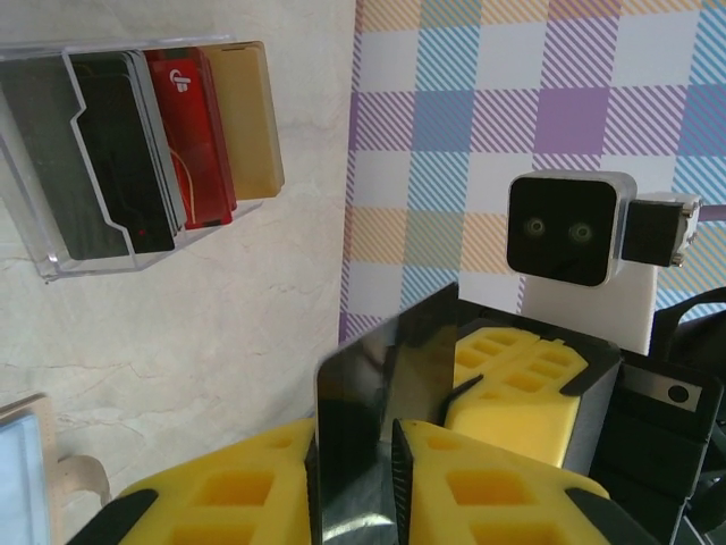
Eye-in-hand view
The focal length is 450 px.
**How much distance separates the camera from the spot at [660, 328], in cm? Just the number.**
21.4

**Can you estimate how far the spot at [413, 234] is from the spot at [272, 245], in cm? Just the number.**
30.6

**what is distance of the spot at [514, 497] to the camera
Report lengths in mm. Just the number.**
66

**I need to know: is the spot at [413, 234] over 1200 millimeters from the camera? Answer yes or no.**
No

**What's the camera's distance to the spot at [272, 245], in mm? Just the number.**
451

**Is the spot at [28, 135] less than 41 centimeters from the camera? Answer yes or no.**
Yes

